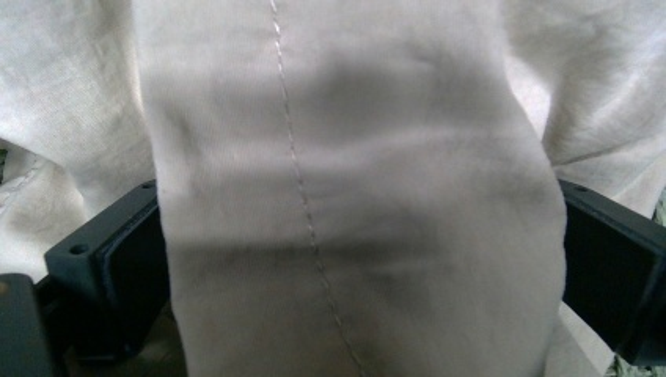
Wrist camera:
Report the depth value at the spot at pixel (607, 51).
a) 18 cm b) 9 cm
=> b)
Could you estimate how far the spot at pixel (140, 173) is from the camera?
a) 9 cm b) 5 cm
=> a)
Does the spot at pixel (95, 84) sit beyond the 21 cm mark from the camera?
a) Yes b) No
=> b)
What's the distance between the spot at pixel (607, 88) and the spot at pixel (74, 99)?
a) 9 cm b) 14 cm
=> b)
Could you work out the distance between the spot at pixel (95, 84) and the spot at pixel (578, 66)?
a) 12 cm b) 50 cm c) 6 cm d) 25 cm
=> a)
